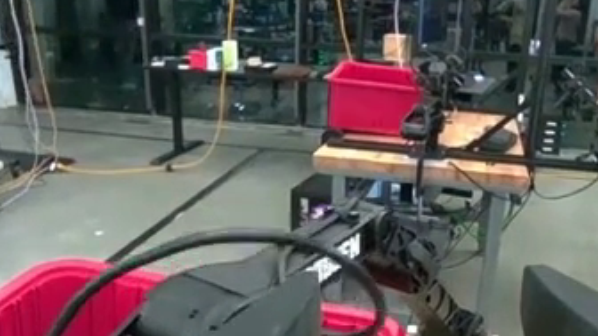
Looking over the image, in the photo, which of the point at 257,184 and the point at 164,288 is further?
the point at 257,184

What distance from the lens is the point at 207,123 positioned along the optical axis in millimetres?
5268

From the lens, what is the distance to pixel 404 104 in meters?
2.283

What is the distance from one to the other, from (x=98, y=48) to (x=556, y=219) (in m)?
4.191

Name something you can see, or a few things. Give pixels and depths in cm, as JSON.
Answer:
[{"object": "table", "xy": [470, 176], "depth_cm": 196.1}]

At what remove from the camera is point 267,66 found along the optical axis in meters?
4.336

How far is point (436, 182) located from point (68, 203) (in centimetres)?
263.1

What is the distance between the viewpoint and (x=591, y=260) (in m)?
3.036

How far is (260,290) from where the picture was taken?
0.368 m

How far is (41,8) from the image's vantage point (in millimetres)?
5486

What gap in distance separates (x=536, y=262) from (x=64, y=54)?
4.528m

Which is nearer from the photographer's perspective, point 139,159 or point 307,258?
point 307,258

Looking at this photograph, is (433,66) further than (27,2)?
No

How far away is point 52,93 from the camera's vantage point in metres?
5.714

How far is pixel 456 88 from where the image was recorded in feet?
7.210

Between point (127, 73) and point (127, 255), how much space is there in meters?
2.801

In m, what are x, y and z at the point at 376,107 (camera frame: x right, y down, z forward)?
(0.320, -0.244, 2.336)

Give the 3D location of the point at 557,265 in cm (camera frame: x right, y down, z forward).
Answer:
(141.1, 53.3, 296.7)
